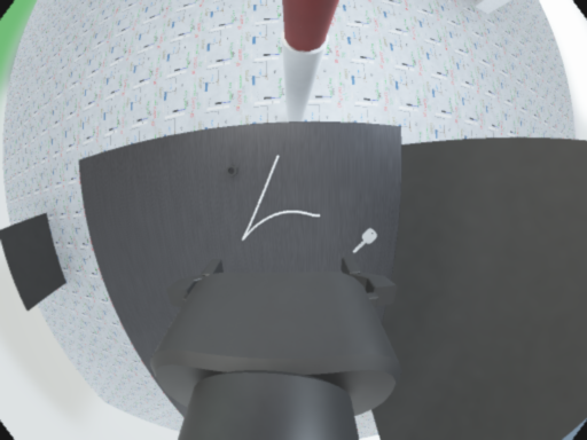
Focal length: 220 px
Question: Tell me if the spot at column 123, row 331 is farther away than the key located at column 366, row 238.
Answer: Yes

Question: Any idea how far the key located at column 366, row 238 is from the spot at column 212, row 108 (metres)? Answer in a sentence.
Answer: The actual distance between the key located at column 366, row 238 and the spot at column 212, row 108 is close to 1.258 metres.

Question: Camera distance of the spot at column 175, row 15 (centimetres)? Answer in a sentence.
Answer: Relative to the camera, the spot at column 175, row 15 sits at a depth of 97.7 centimetres.

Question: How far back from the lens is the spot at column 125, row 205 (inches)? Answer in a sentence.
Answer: The distance between the lens and the spot at column 125, row 205 is 16.1 inches.

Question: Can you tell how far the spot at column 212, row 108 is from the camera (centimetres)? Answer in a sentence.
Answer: From the lens, the spot at column 212, row 108 is about 120.6 centimetres away.

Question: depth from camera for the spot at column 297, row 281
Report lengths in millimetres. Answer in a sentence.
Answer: The z-distance from the camera to the spot at column 297, row 281 is 105 millimetres.

